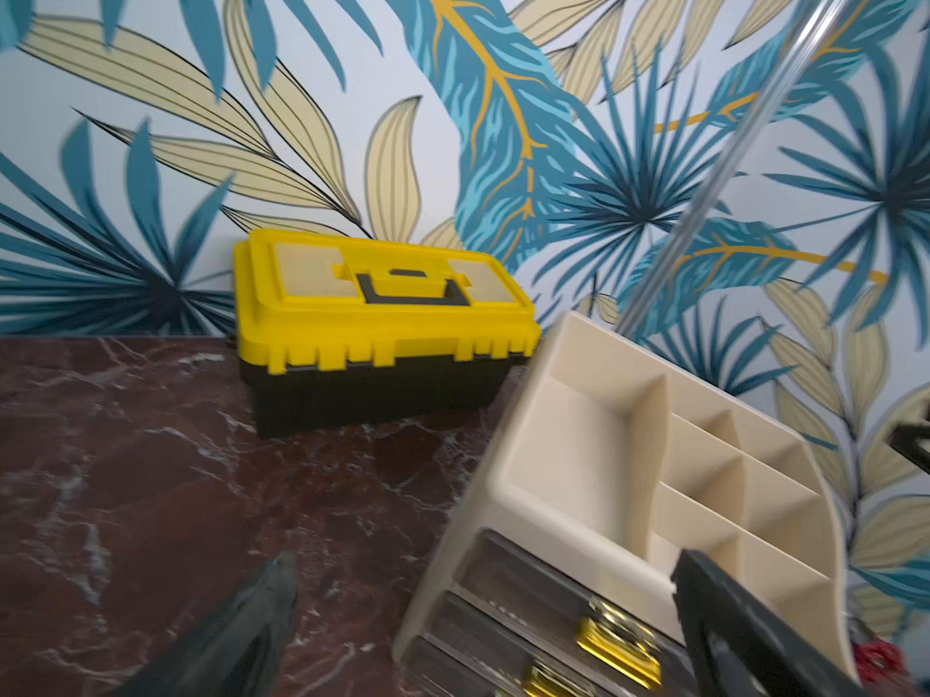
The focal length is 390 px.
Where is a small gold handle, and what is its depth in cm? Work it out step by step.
Pixel: (614, 637)
Endpoints: (583, 618), (660, 666)
Size in the image = sqrt((660 - 583)^2 + (666 - 618)^2) = 91 px
Actual size ≈ 5.0 cm
Distance from the camera = focal length * actual size / size in the image = 390 * 5.0 / 91 = 21.4 cm
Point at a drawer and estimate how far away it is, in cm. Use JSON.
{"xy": [521, 591], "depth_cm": 22.1}
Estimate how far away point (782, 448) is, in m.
0.294
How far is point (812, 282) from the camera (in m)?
0.674
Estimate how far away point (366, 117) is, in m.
0.480
